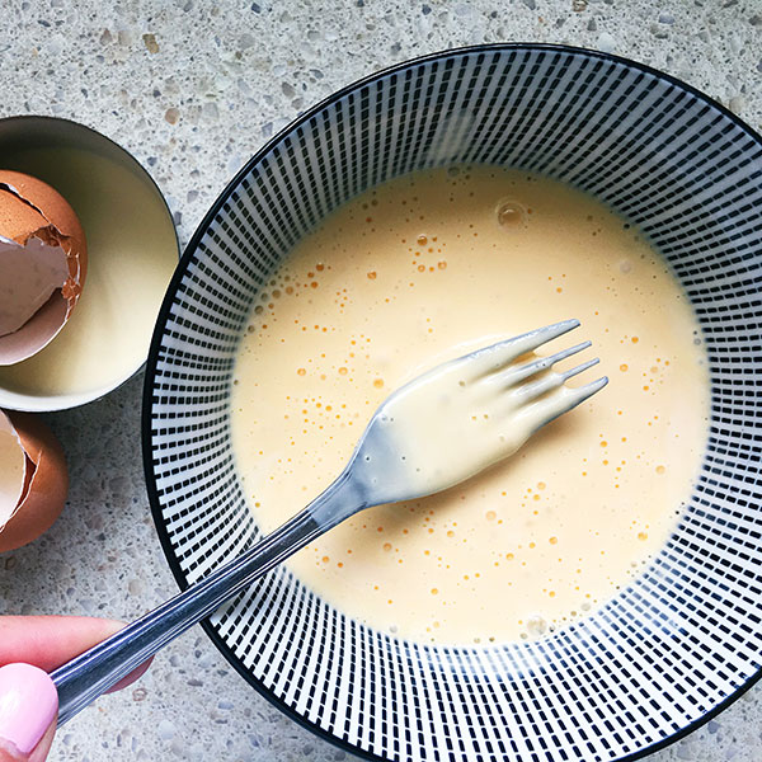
Would the fork tine @ (518, 346) be more than 38 centimetres from the camera in this shot?
No.
Is the fork handle @ (193, 605) out past 60 centimetres from the camera?
No.
How far away does the spot at (240, 205) sit from the point where this was shot in cm? Roughly is fine.
Close to 29 centimetres.
distance camera the spot at (748, 327)
Use cm. Roughly is fine.
The camera is 30 centimetres from the spot at (748, 327).
How far back from the lens is the spot at (581, 137) in cm? Roughly is fine.
The spot at (581, 137) sits about 30 centimetres away.
Compute the depth of the spot at (240, 535) in camera coordinates. Use cm. Roughly is fine.
Approximately 30 centimetres.
The fork handle @ (193, 605) to the spot at (748, 327), how far in cm? Roughly is fine.
About 13 centimetres.
Say how far the fork tine @ (518, 346) is from the spot at (240, 535). Use cm. Roughly is fine.
About 7 centimetres.
